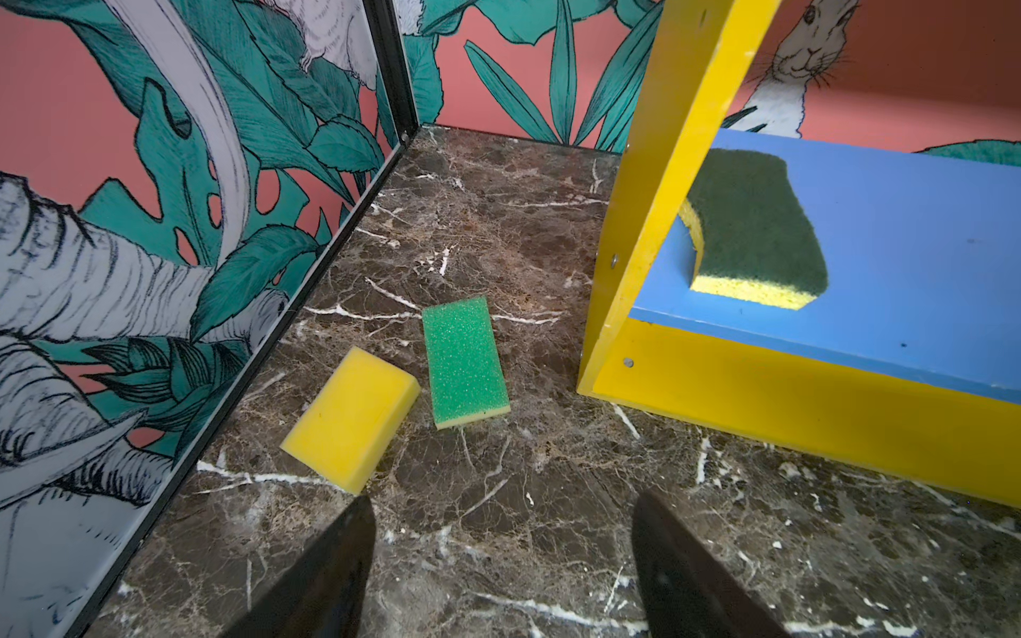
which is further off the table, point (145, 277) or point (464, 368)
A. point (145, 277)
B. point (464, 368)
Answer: A
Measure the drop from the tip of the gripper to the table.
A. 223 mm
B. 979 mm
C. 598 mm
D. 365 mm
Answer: A
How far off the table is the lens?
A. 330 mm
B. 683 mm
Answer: A
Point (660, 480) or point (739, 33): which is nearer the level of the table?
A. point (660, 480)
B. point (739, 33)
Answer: A
